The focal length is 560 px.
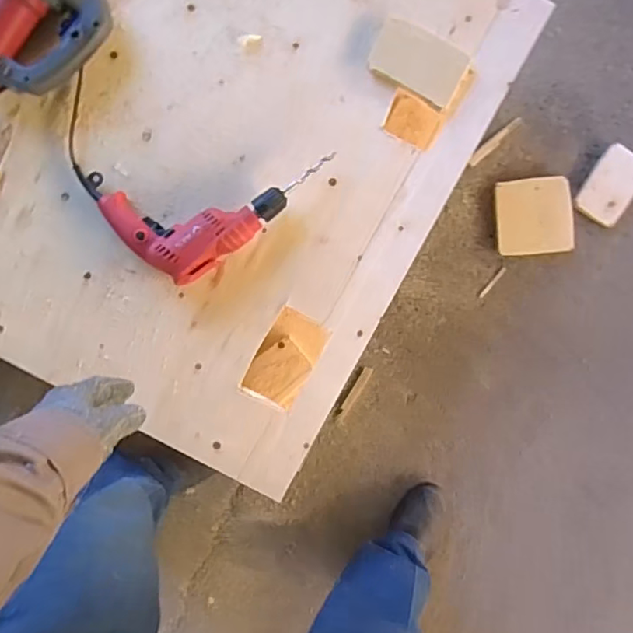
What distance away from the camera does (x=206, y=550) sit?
116.5 centimetres

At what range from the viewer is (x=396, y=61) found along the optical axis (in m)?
0.907

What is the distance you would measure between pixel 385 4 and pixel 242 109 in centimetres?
29.0

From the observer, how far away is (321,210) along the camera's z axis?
936 millimetres

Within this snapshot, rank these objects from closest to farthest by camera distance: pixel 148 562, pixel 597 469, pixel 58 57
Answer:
pixel 148 562, pixel 58 57, pixel 597 469

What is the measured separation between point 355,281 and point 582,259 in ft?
1.761

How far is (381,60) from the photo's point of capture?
91.2 cm

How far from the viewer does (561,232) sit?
1137 millimetres

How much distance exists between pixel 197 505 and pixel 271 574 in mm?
212

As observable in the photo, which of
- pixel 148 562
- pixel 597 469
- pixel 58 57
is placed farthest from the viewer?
pixel 597 469

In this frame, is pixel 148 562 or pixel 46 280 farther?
pixel 46 280

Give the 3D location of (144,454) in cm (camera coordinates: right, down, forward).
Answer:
(-31.9, 25.6, 104.5)

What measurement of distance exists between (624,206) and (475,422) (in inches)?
21.26

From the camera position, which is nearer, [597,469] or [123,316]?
[123,316]

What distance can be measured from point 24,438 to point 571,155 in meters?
1.122

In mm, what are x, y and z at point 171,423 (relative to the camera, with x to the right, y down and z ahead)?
(-243, 180, 947)

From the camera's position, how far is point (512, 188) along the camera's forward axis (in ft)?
3.766

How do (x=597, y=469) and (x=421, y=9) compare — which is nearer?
(x=421, y=9)

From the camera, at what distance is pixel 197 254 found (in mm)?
885

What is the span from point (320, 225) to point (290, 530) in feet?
2.123

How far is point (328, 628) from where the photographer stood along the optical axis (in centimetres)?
83.4

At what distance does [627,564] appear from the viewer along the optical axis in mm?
1222

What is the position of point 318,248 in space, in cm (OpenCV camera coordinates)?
(0.3, -11.3, 93.6)
